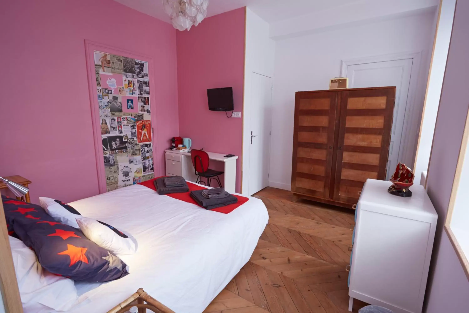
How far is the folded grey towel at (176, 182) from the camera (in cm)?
249.8
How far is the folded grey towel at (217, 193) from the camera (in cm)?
217.4
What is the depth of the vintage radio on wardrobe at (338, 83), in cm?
318.0
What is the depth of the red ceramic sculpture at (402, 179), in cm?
168.9
